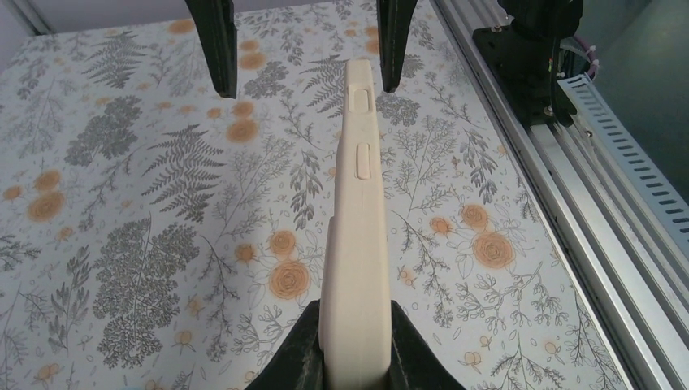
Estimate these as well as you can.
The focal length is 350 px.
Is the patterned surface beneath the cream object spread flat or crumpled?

The patterned surface is spread flat.

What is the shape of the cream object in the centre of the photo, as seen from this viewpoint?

The cream object appears long and narrow.

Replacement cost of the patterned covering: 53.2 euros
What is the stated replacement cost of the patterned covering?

The stated replacement cost of the patterned covering is 53.2 euros.

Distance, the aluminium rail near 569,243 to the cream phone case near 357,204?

I get 0.349 m.

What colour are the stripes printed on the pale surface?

The pale surface is not printed with stripes; it bears a pattern of plants and flowers.

